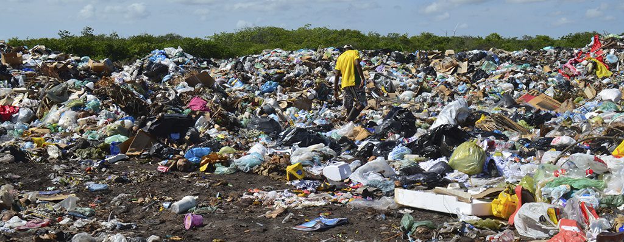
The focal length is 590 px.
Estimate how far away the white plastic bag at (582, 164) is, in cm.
480.5
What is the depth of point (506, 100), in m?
10.531
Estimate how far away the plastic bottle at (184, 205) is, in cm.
505.5
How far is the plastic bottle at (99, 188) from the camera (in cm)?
583.2
